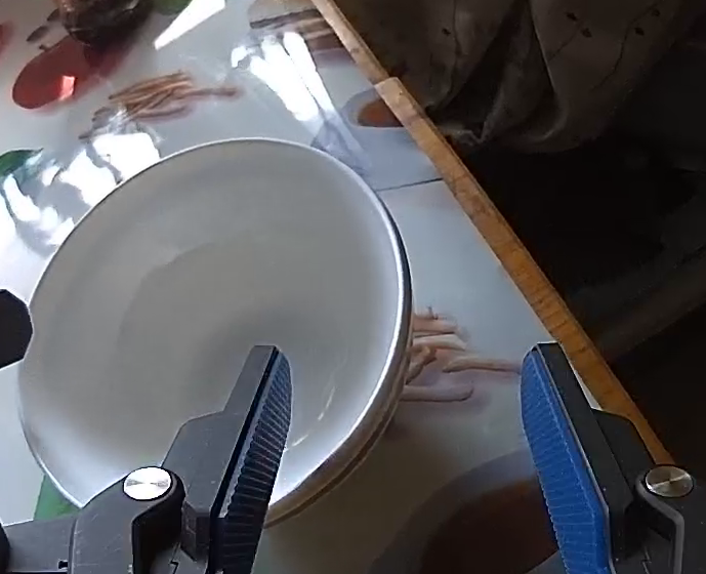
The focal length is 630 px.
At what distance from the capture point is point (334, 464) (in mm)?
125

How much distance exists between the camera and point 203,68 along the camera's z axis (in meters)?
0.308

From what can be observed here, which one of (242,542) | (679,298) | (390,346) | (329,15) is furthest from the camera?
(679,298)

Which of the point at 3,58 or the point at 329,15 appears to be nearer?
the point at 329,15

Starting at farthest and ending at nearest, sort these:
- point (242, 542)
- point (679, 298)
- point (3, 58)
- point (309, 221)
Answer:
point (679, 298)
point (3, 58)
point (309, 221)
point (242, 542)

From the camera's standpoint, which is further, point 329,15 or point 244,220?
point 329,15

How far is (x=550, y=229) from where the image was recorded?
52.1 centimetres

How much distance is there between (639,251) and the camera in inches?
20.49

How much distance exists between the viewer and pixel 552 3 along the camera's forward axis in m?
0.390

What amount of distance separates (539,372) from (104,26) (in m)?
0.353

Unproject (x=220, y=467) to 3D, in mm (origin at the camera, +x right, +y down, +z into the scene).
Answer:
(-19, 26, 88)

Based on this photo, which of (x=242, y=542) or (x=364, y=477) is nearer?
(x=242, y=542)

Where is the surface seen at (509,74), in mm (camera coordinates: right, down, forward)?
(118, -159, 444)

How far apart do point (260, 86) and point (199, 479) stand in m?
0.233

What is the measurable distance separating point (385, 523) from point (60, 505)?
0.388 feet

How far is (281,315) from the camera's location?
0.171 meters

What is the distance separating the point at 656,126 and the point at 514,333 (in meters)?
0.406

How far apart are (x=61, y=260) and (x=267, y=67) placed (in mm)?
159

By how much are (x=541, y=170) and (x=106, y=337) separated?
44.0 centimetres

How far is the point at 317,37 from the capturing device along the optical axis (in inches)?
11.53

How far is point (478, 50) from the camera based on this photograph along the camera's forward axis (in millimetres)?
438

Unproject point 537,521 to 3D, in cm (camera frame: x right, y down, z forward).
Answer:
(4.9, 6.5, 15.9)

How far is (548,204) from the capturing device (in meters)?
0.523
